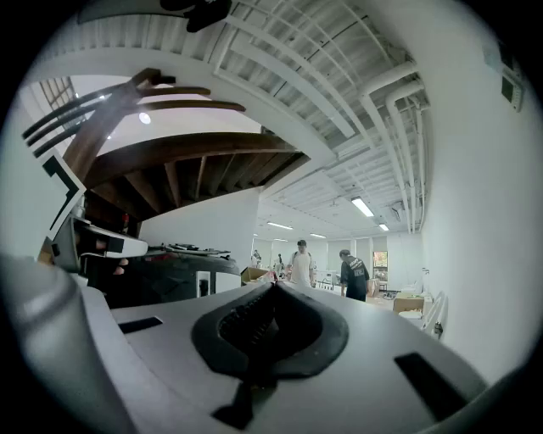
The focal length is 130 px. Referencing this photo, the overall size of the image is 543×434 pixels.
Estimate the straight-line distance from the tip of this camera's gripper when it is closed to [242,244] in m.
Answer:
2.37

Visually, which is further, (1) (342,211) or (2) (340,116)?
(1) (342,211)

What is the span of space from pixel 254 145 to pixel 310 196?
2326 mm

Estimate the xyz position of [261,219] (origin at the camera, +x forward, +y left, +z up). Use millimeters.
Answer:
(5337, 527, -70)

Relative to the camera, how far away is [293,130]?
1228mm

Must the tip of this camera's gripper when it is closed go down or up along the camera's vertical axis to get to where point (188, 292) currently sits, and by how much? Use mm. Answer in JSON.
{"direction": "down", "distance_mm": 358}

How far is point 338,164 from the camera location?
1.53 metres

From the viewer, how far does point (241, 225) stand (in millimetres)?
2390

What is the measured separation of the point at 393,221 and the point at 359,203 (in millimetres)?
3270

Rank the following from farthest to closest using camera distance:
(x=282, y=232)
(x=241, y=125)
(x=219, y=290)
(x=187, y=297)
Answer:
(x=282, y=232)
(x=241, y=125)
(x=219, y=290)
(x=187, y=297)

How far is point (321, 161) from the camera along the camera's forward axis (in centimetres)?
162.9

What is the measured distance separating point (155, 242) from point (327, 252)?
705.8cm

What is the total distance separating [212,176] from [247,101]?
0.96 metres

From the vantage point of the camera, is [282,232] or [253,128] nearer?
[253,128]

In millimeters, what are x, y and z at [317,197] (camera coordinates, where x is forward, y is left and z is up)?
(3189, -1114, 503)

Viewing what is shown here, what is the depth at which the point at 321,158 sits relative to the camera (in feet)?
5.15

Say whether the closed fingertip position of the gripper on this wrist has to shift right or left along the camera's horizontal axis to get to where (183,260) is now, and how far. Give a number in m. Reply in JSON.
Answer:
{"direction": "left", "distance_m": 0.511}

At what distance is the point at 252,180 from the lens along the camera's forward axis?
2.38m

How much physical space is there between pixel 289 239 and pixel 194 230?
5262mm

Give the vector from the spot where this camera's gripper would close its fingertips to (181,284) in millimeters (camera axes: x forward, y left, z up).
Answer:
(444, 484, -304)

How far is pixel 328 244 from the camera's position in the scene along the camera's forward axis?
6625 millimetres

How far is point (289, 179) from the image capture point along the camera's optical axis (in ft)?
7.07

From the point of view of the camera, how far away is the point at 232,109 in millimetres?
978

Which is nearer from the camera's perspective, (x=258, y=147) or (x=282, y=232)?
(x=258, y=147)

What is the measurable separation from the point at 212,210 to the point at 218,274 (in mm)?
1582

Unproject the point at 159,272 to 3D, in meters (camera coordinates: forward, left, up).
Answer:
(0.499, 0.594, -0.284)

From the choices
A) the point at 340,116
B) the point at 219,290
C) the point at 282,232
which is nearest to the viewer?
the point at 219,290
